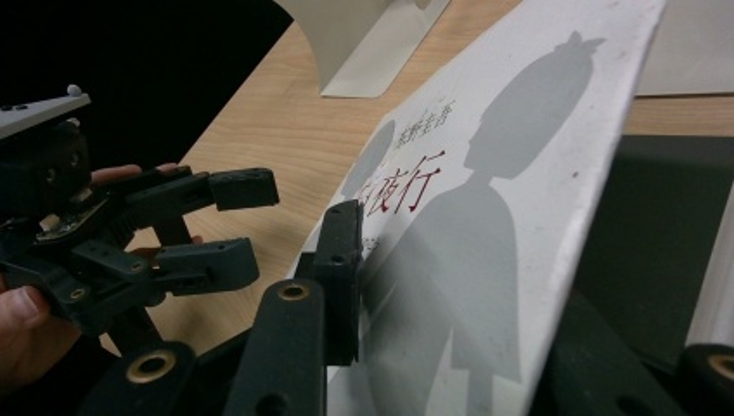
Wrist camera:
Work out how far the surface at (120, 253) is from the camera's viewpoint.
Somewhere near 16.8 centimetres.
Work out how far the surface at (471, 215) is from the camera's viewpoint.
Somewhere near 8.2 centimetres.
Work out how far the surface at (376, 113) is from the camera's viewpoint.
Somewhere near 29.0 centimetres.
